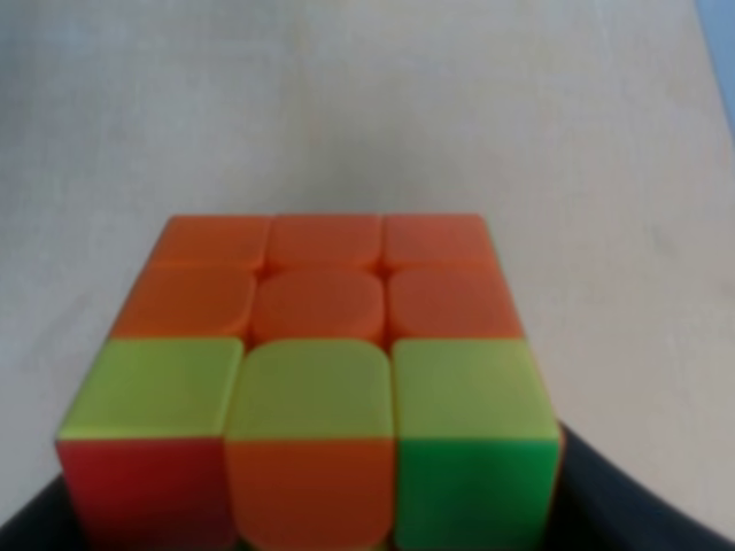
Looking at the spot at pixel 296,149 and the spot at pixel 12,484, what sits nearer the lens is the spot at pixel 12,484.
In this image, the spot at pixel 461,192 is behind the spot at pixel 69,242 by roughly 79 millimetres.
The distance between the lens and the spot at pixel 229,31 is 441 millimetres.
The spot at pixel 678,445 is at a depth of 402 millimetres.
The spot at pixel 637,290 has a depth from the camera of 448 millimetres.
